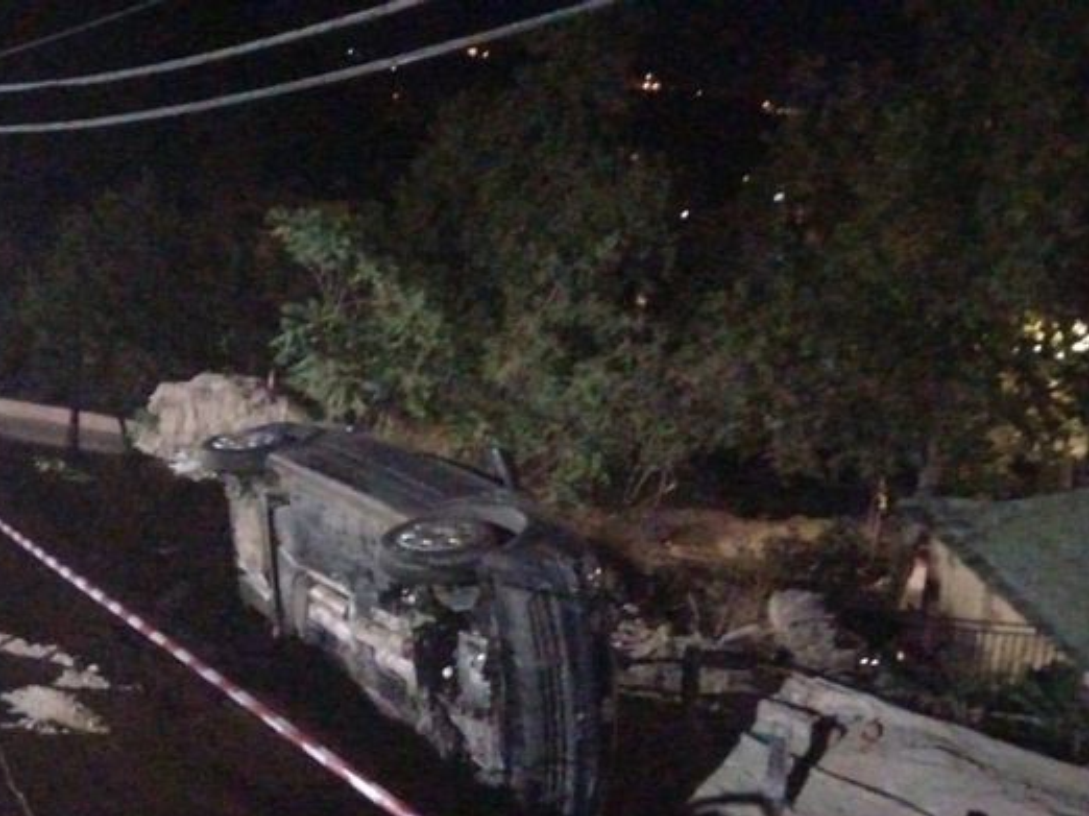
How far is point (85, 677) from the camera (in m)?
7.301
